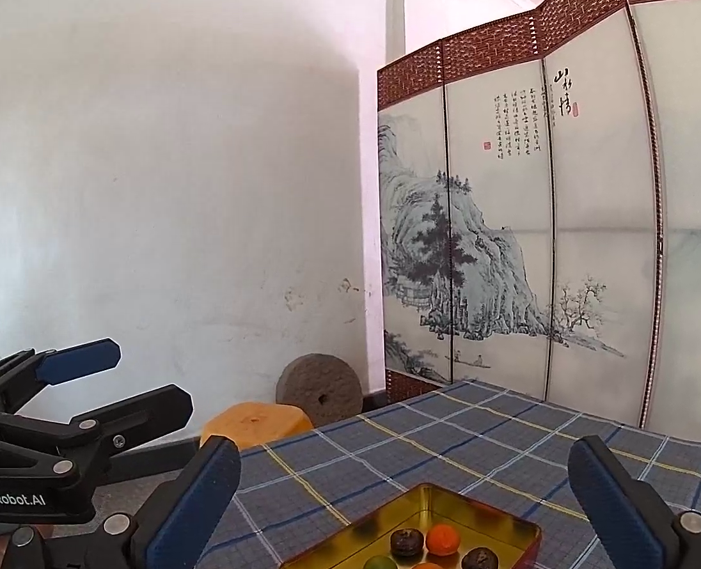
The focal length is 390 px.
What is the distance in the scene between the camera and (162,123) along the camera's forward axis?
155.9 cm

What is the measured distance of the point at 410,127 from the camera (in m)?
1.816

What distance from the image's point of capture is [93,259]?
1.445m

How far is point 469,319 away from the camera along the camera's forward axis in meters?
1.617

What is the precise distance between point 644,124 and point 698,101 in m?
0.186

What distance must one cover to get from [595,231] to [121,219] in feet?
5.973

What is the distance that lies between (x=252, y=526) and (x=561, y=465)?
1.579ft

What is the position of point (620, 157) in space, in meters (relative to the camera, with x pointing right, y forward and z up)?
(0.760, 0.904, 0.396)

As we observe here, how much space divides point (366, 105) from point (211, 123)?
2.851 ft

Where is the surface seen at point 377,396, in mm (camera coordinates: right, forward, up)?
(150, 2205, -641)

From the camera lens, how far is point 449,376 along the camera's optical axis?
1.735m

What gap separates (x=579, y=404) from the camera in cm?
111.2

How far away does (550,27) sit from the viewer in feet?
3.666

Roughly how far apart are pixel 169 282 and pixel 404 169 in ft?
4.016

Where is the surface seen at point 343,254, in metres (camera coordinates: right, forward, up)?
(-0.040, 2.090, 0.158)

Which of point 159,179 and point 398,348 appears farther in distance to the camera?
point 398,348

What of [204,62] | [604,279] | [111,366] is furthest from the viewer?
[204,62]

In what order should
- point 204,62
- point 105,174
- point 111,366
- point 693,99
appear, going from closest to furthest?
point 111,366, point 693,99, point 105,174, point 204,62

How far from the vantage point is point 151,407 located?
0.137 metres

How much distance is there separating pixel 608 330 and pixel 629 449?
1.890 feet

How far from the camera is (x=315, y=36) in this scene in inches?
74.91

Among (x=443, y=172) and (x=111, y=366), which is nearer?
(x=111, y=366)

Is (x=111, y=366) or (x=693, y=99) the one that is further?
(x=693, y=99)
